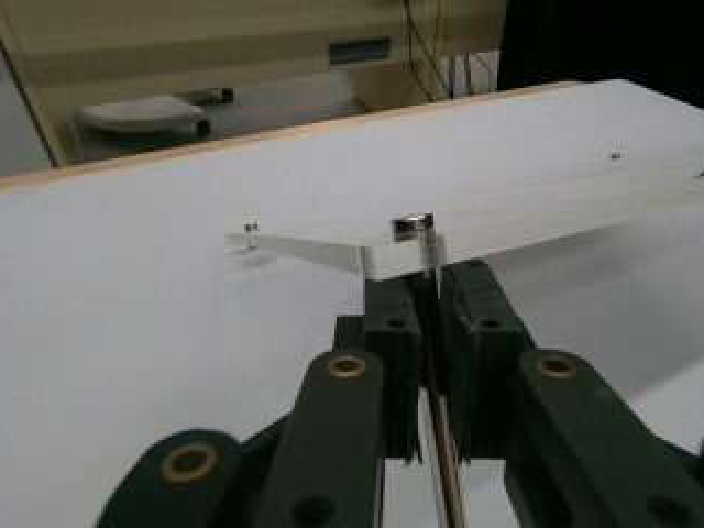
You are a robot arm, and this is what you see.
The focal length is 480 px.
Operator: The spot at 203,108 is how far from the camera, in meters?
Robot: 1.95
Operator: Check if the spot at 480,469 is closer to camera than the spot at 315,95. (Y/N)
Robot: Y.
Operator: Estimate depth: the spot at 324,67. Give it in meters.
Robot: 1.45
Operator: The spot at 139,284 is it farther from camera than the spot at 34,146? (Y/N)
Robot: N.
Operator: Range to the spot at 93,269, in meters?
Robot: 0.30
